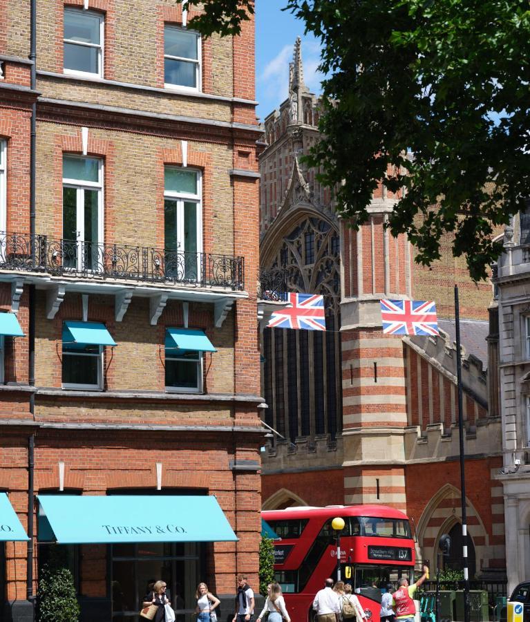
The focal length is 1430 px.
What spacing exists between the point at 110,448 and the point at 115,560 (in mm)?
2468

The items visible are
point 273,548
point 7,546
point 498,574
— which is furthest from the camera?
point 498,574

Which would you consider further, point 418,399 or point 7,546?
point 418,399

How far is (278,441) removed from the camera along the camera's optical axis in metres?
61.3

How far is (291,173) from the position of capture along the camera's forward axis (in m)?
62.1

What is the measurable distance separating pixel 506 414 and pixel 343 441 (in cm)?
744

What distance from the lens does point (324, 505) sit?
58406 millimetres

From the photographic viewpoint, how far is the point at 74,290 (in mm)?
30984

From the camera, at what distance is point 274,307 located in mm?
35594

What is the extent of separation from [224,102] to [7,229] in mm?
6595

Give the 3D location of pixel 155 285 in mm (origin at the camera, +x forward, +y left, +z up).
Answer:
(31750, 2428, 576)

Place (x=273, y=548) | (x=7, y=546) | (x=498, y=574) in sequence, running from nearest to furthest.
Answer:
(x=7, y=546)
(x=273, y=548)
(x=498, y=574)

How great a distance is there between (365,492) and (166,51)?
26.2m

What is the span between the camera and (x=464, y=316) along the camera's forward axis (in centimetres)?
6084

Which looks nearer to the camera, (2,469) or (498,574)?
(2,469)

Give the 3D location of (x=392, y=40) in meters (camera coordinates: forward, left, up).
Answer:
(20.31, -1.82, 3.85)

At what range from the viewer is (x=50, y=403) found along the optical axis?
3073 centimetres

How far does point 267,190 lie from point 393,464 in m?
14.9

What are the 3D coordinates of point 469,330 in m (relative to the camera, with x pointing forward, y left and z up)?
(60.44, -8.66, -0.83)

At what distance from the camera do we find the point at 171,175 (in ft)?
109

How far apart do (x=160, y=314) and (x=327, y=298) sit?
2737 cm

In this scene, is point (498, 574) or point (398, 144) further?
point (498, 574)

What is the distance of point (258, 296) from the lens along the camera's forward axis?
117 feet
